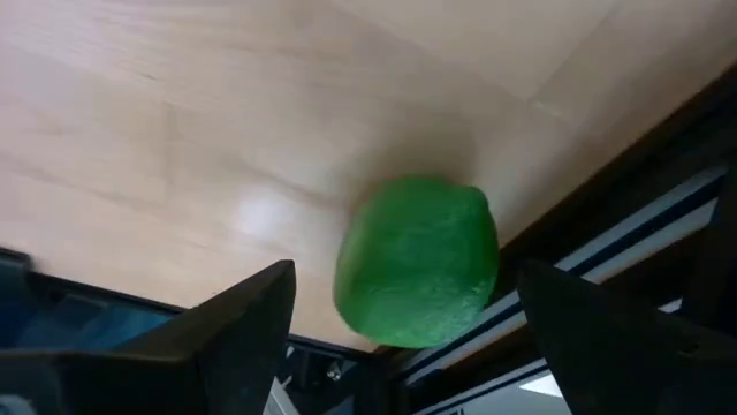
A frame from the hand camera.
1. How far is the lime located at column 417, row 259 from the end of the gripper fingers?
1.0 cm
